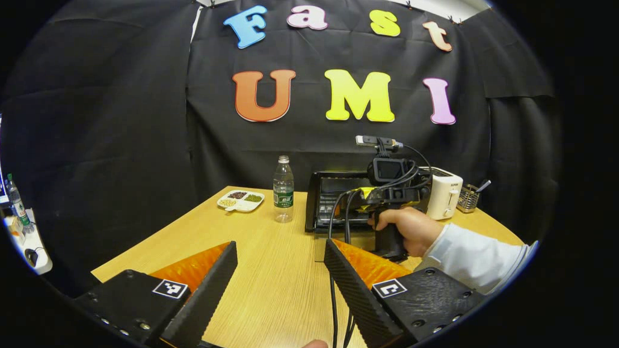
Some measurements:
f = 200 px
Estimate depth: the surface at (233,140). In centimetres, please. Around 83.5 cm.
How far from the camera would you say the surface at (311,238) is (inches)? Around 18.5 in.
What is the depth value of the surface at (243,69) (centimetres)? Around 76.0 cm.
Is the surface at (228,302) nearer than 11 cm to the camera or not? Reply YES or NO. NO.
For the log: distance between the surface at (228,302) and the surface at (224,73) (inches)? Around 39.1 in.
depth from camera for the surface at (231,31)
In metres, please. Around 0.677 m.
